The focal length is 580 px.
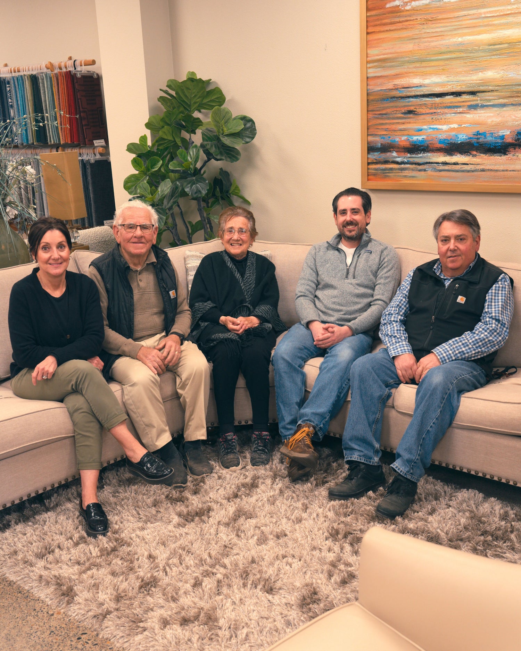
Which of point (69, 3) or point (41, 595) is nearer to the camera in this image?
point (41, 595)

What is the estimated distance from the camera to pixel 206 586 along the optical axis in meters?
1.85

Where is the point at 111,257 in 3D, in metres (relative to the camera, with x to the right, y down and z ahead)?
(-0.72, -0.33, 2.78)

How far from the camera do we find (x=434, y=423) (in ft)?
7.28

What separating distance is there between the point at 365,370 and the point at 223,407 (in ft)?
2.35

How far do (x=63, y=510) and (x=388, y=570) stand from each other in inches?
62.5

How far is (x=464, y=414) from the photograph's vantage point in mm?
2236

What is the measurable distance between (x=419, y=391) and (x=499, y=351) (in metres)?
0.58

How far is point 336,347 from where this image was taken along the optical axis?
107 inches

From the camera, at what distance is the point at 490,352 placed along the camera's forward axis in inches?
96.4

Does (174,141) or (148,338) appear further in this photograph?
(174,141)

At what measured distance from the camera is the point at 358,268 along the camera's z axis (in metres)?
2.93

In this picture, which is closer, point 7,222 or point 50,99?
point 7,222

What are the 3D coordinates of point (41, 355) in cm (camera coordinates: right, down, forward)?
(-91, 13, 240)

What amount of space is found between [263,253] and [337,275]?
1.60 ft

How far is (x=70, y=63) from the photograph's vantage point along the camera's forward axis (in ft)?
14.9

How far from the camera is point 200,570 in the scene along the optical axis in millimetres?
1941

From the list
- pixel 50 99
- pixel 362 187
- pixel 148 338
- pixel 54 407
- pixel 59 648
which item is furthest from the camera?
pixel 50 99

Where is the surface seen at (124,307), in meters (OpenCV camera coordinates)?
(-0.65, -0.09, 2.76)

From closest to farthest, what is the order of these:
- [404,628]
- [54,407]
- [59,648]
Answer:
[404,628] < [59,648] < [54,407]

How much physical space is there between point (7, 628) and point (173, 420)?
1151 millimetres

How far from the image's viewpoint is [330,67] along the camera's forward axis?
3441mm

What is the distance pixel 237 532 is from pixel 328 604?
0.49m
